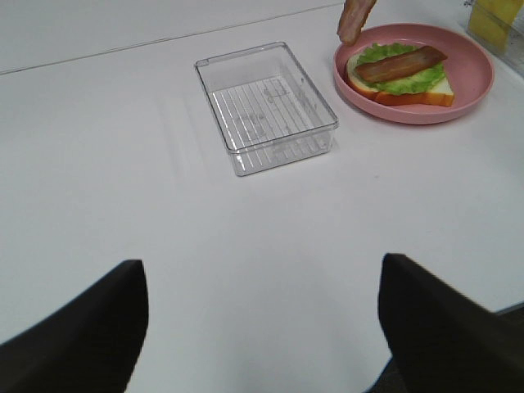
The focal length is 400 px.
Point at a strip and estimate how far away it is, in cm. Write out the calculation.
Position in the image: (401, 65)
Edges: (360, 77), (443, 53)
Size in pixels = sqrt((443 - 360)^2 + (77 - 53)^2) = 86 px
Real size ≈ 12.3 cm
Depth = focal length * real size / size in pixels = 400 * 12.3 / 86 = 57.2 cm
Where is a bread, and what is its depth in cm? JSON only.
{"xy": [440, 96], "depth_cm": 52.4}
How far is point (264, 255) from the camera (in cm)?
40.8
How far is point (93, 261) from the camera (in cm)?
41.4
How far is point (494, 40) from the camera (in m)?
0.604
